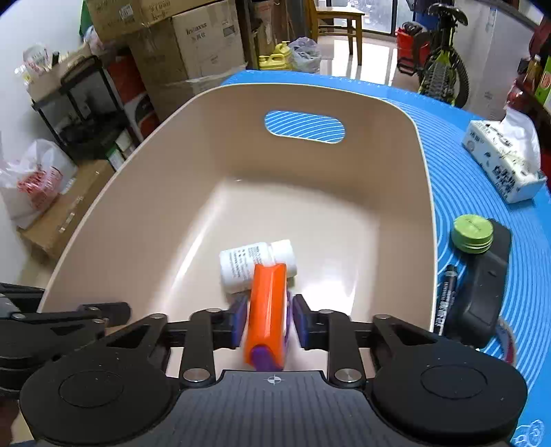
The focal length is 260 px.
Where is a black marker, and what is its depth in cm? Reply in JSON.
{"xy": [444, 295], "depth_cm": 19.8}
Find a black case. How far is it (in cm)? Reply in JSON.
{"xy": [482, 292], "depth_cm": 16.7}
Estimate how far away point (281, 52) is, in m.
1.230
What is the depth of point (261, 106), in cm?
22.7
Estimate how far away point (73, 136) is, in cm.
74.8
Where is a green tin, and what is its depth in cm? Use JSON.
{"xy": [472, 234], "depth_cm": 20.6}
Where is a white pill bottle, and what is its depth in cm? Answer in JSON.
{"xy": [246, 264], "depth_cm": 20.2}
